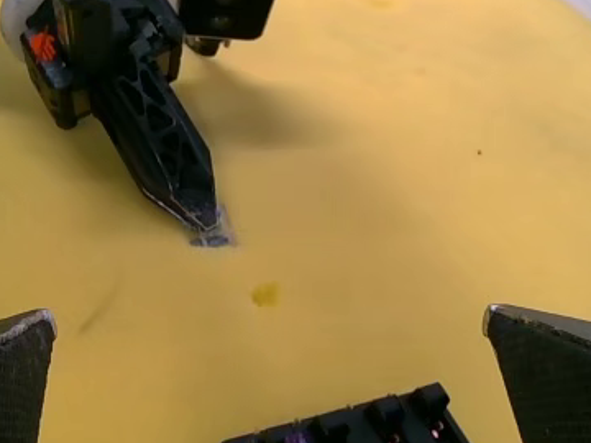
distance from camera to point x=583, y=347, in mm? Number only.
83
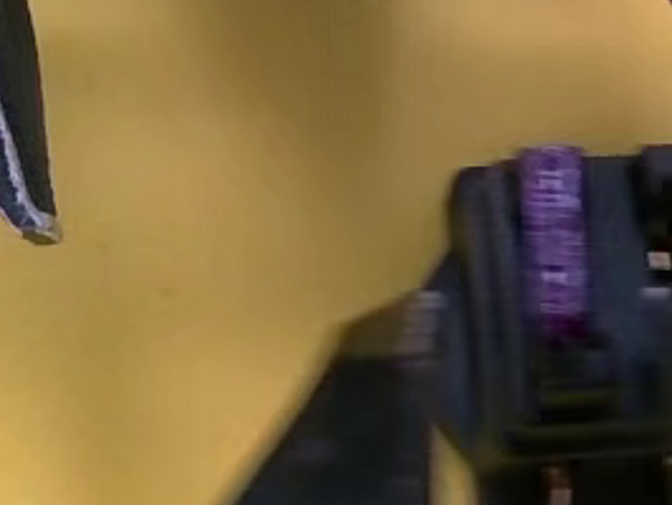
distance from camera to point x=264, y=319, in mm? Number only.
143
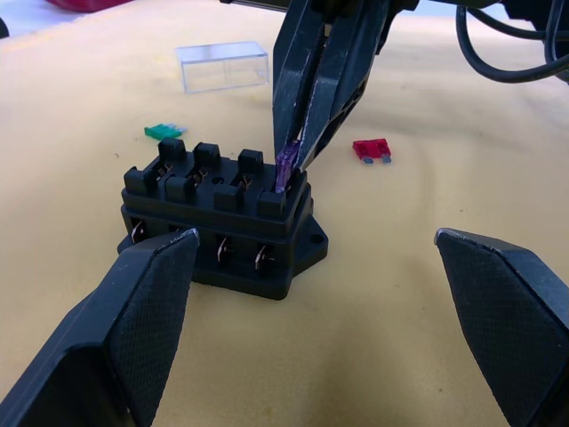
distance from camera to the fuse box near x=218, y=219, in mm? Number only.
127
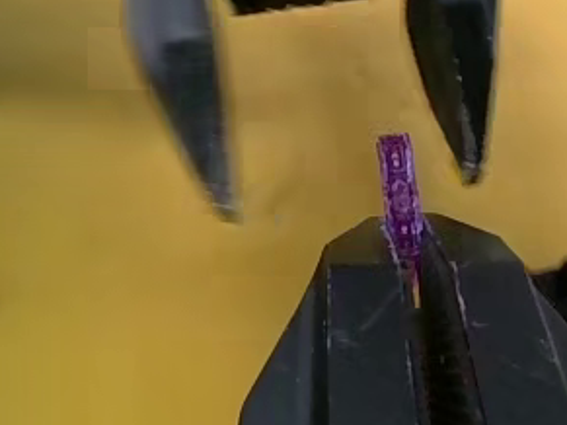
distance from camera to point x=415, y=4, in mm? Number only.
172
